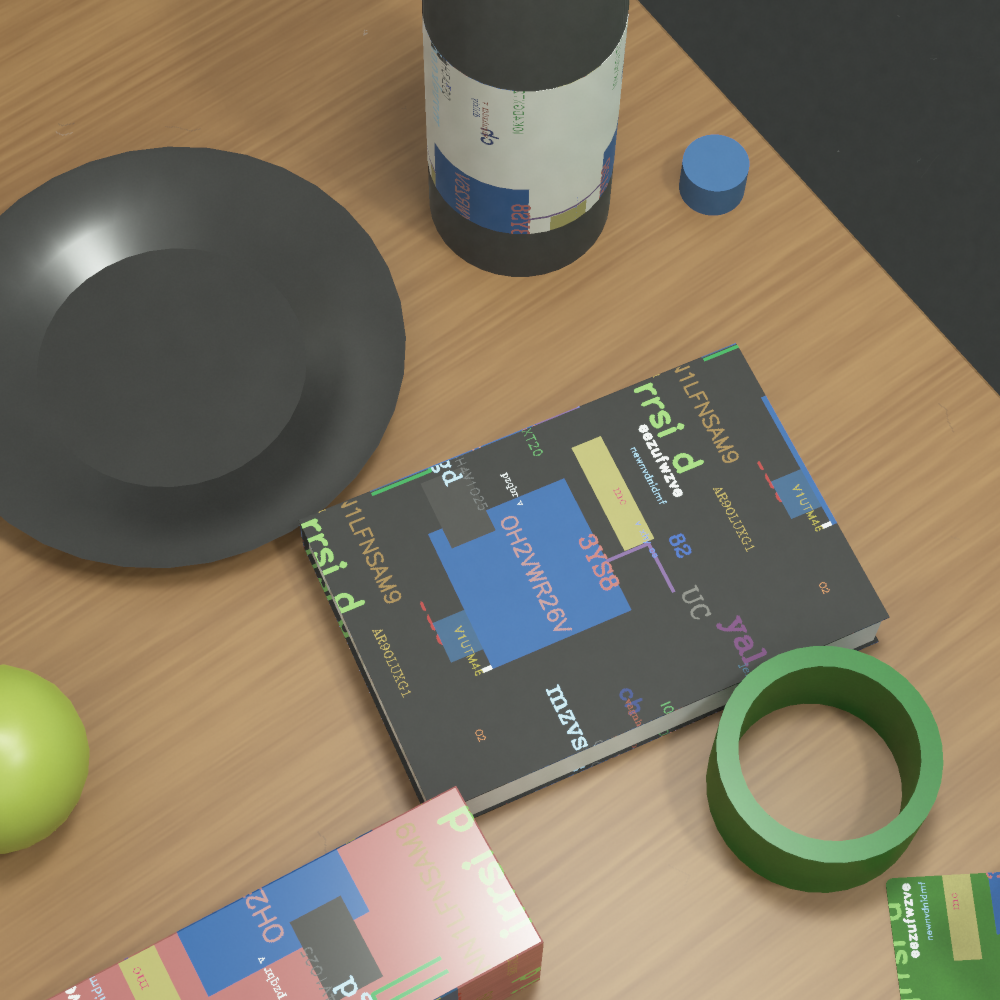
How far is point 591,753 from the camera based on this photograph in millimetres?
985

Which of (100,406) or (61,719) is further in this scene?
(100,406)

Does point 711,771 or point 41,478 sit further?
point 41,478

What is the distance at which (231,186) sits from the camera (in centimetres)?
110.0

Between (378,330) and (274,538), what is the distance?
0.116m

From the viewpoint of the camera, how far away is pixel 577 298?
1094mm

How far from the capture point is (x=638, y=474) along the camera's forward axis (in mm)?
1022

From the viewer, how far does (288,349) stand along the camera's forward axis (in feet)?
3.533

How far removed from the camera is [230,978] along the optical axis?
890 mm

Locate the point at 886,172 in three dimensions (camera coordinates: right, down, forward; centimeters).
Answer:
(36.9, -31.3, 219.0)

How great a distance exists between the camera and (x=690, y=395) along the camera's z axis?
3.408 ft

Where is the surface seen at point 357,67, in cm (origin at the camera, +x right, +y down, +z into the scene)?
(-7.1, -21.7, 114.8)

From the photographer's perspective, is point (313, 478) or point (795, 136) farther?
point (795, 136)

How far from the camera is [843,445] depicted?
3.488ft

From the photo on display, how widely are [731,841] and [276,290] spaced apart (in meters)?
0.339

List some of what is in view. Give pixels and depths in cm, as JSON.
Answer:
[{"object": "book", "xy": [587, 581], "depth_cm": 100.1}]

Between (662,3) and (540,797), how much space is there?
1.426 metres

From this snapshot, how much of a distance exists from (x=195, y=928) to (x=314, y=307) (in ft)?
1.048
